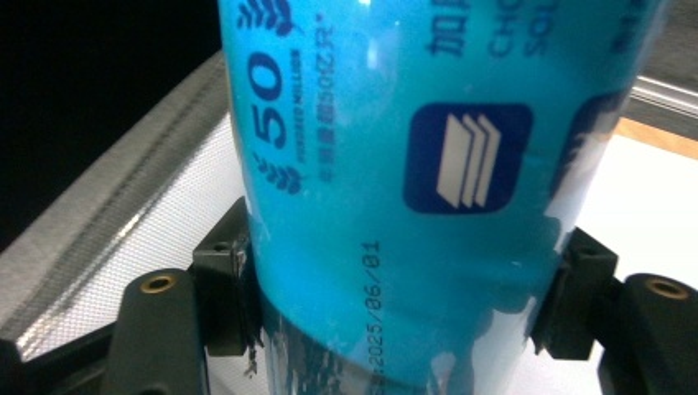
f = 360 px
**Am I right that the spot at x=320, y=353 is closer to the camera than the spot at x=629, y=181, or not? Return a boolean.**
true

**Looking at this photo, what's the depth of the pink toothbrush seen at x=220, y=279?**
I can't tell, because I don't see any pink toothbrush.

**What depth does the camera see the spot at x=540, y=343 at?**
82 millimeters

